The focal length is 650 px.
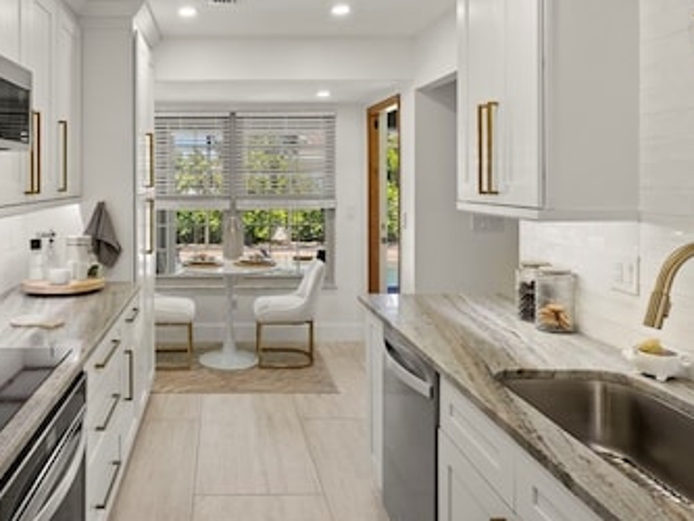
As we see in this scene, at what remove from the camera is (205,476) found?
3.30 metres

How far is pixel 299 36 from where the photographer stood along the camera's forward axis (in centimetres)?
442

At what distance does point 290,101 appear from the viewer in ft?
18.3

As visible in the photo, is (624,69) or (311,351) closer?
(624,69)

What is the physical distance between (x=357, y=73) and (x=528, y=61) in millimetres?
2425

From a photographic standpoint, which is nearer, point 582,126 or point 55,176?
point 582,126

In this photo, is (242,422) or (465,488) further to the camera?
(242,422)

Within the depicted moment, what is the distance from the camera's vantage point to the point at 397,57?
15.1ft

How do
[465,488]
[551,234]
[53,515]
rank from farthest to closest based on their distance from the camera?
1. [551,234]
2. [465,488]
3. [53,515]

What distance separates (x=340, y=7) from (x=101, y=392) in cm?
256

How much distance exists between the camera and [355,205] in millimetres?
6031

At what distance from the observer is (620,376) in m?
2.12

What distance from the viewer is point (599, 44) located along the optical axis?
226 centimetres

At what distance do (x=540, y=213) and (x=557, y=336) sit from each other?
523 mm

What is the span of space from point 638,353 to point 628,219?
17.8 inches

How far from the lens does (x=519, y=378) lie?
211cm

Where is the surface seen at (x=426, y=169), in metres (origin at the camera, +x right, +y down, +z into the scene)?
(0.52, -0.65, 4.67)

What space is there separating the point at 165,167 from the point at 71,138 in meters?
2.42

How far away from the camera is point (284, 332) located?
19.1ft

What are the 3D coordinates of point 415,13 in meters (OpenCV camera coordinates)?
(0.41, -1.51, 3.97)

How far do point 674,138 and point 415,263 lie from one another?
2.63m

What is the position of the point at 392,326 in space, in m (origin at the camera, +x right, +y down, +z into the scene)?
(0.15, 0.24, 2.60)

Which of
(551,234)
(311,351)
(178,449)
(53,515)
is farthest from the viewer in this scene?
(311,351)
